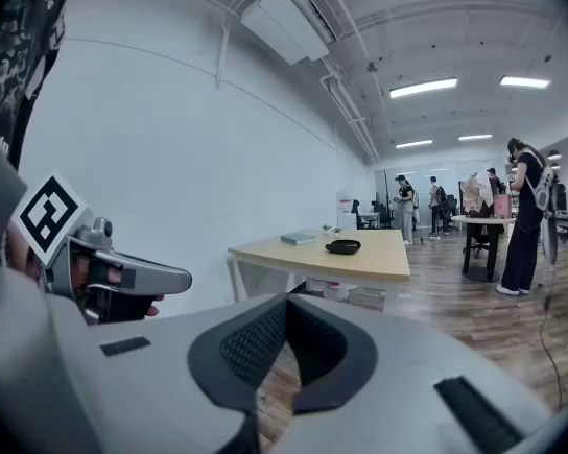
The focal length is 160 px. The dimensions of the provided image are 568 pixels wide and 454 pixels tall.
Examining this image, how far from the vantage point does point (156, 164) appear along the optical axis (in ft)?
2.453

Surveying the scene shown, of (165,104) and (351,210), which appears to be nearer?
(165,104)

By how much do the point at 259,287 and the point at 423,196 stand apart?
5.810m

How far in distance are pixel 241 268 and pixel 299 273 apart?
1.871ft

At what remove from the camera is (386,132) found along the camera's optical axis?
14.011 feet

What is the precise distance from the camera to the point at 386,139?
4.527 meters

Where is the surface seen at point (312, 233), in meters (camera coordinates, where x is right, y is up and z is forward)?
(0.276, -0.062, 1.500)

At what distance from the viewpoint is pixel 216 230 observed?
1.088 meters

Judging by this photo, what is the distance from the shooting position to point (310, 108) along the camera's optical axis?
223.2 cm

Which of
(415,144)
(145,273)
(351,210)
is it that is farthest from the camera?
(415,144)

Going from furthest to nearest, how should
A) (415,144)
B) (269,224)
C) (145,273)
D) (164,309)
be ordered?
(415,144)
(269,224)
(164,309)
(145,273)

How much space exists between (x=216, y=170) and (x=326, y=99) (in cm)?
327.6

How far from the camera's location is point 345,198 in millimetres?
2861

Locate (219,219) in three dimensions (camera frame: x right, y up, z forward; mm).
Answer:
(-469, 49, 1103)

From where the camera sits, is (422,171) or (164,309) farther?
(422,171)

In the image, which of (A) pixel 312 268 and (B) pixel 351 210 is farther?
(B) pixel 351 210

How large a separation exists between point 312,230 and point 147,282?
1.664 metres

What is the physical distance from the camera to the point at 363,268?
546 millimetres

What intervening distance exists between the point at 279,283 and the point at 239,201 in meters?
0.918

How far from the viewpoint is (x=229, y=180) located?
45.39 inches

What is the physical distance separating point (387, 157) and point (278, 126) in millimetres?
5126

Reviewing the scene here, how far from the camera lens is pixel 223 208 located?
3.699 feet

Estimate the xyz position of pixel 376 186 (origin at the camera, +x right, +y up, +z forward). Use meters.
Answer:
(3.352, 1.433, 5.082)
